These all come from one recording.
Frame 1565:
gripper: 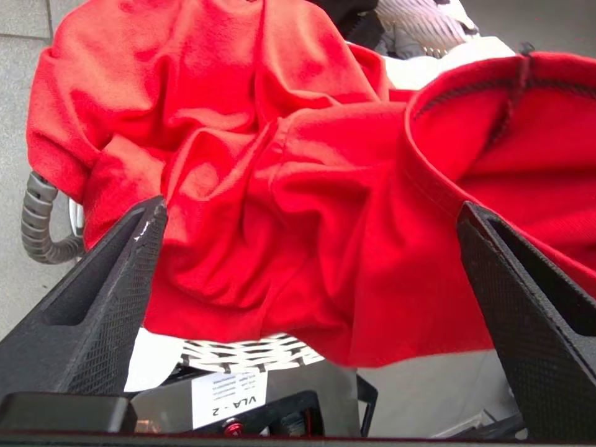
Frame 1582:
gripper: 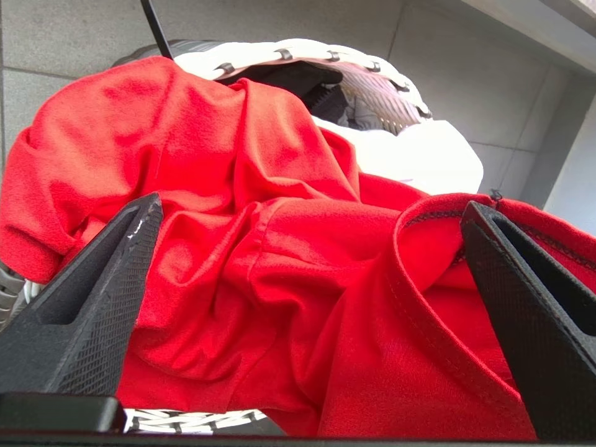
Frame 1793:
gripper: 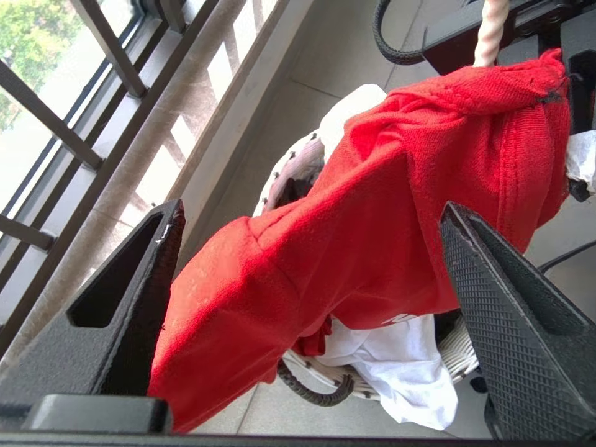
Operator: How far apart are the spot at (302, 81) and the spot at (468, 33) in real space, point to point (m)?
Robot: Close to 0.844 m.
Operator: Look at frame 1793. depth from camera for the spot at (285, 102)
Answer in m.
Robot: Close to 1.004 m.
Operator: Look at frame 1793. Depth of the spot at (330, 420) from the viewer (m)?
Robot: Roughly 0.793 m from the viewpoint.
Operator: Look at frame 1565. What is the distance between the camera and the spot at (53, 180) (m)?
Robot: It's 0.177 m away.
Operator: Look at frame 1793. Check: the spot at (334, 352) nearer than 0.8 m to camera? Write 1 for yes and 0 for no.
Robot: 1
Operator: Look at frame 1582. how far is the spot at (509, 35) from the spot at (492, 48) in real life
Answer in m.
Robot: Best guess: 0.045 m.
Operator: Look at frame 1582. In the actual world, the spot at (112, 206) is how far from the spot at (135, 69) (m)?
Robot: I'd say 0.070 m.
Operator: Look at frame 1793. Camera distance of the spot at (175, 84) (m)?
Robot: Looks like 0.679 m.
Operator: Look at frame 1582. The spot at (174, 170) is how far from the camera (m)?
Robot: Roughly 0.207 m.
